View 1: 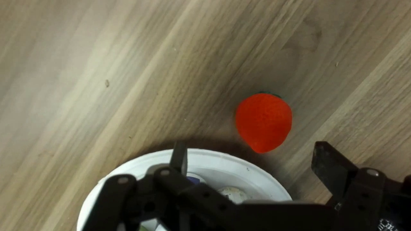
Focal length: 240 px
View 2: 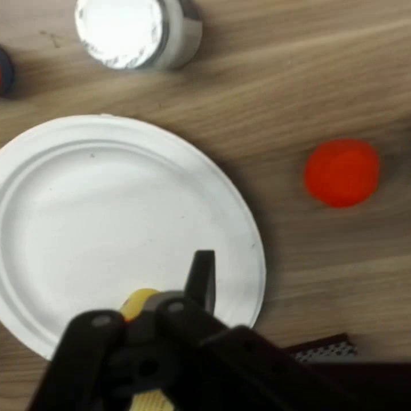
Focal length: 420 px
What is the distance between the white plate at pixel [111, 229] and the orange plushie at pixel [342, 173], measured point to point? 17.6cm.
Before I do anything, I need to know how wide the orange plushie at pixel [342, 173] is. 4.4cm.
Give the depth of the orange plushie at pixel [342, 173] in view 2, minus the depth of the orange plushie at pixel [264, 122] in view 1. 6.9cm.
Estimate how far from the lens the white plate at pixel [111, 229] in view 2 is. 31.3cm.
